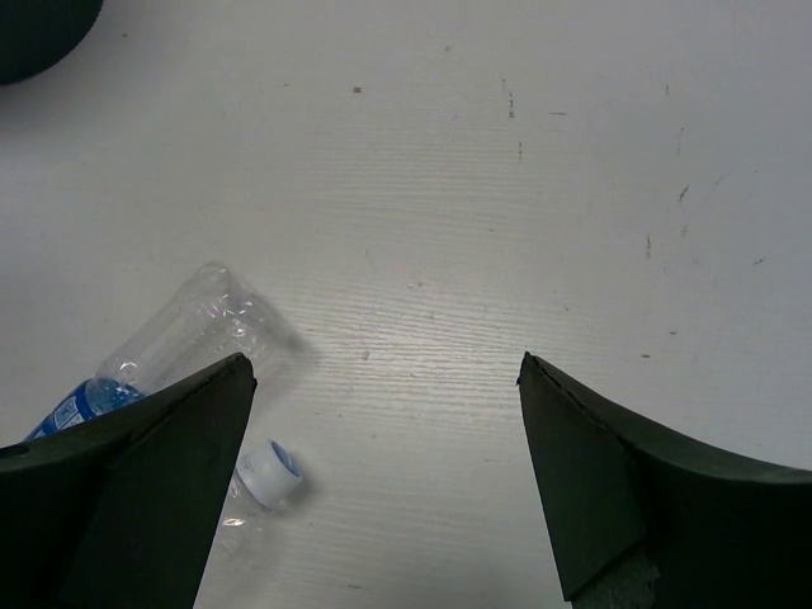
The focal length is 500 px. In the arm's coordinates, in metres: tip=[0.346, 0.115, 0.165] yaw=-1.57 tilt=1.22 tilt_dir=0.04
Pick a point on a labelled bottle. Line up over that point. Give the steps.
Labelled bottle: at (178, 336)
Spot straight below the gripper: (426, 422)
Gap right in the image ≈ -0.161 m
Gap up in the image ≈ 0.055 m
Image right, in the arm's axes = (cos(yaw), sin(yaw)) = (cos(-1.57), sin(-1.57)) = (0.001, -1.000)
Image up, in the arm's axes = (-sin(yaw), cos(yaw)) = (1.000, 0.001)
Move = gap right · image right + gap up · image up = -0.161 · (0.001, -1.000) + 0.055 · (1.000, 0.001) = (0.055, 0.161) m
Target = tip + move = (0.346, 0.115) + (0.055, 0.161) = (0.401, 0.276) m
Distance to move = √(0.055² + 0.161²) = 0.170 m
Lined up before moving (within 0.02 m)? 0.170 ≥ 0.02, so no
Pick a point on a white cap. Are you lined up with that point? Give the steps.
White cap: at (269, 473)
Spot straight below the gripper: (426, 422)
Gap right in the image ≈ -0.077 m
Gap up in the image ≈ -0.030 m
Image right, in the arm's axes = (cos(yaw), sin(yaw)) = (cos(-1.57), sin(-1.57)) = (0.001, -1.000)
Image up, in the arm's axes = (-sin(yaw), cos(yaw)) = (1.000, 0.001)
Move = gap right · image right + gap up · image up = -0.077 · (0.001, -1.000) + (-0.030) · (1.000, 0.001) = (-0.030, 0.077) m
Target = tip + move = (0.346, 0.115) + (-0.030, 0.077) = (0.316, 0.192) m
Distance to move = √((-0.030)² + 0.077²) = 0.083 m
Lined up (within 0.02 m)? 0.083 ≥ 0.02, so no
